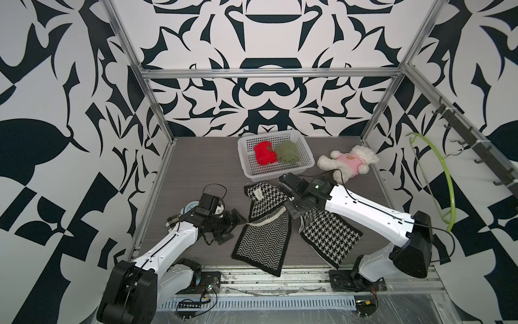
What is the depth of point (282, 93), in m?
1.042
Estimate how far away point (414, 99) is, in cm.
88.0
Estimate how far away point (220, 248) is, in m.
0.841
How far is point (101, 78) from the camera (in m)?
0.728
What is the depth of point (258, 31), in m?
0.822
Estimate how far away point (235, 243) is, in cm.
84.1
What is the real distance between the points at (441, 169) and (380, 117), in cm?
51.0
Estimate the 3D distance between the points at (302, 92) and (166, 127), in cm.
77.5
